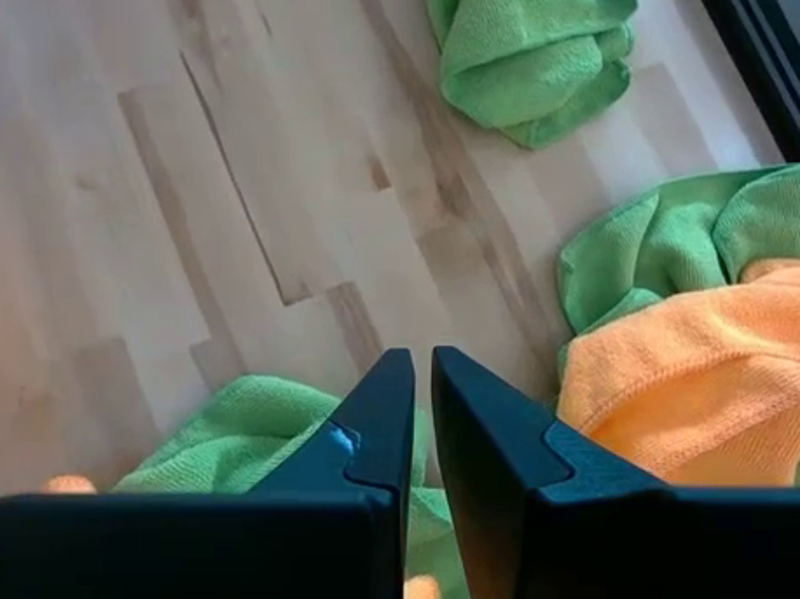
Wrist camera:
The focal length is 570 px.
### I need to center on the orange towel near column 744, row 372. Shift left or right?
Right.

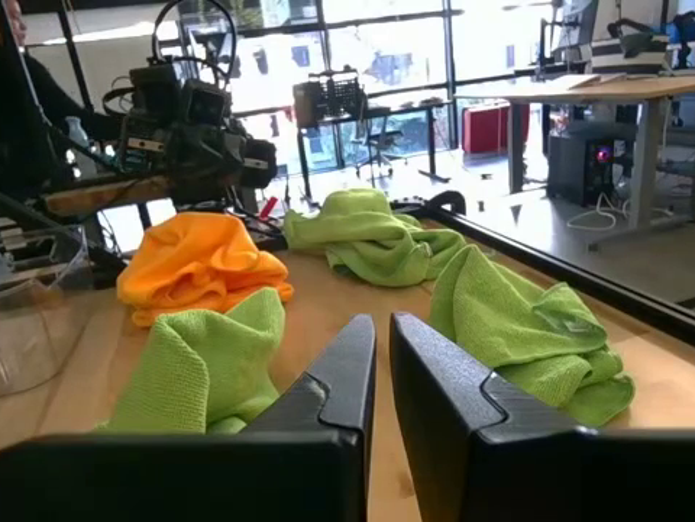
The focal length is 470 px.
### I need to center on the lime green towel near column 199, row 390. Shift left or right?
Left.

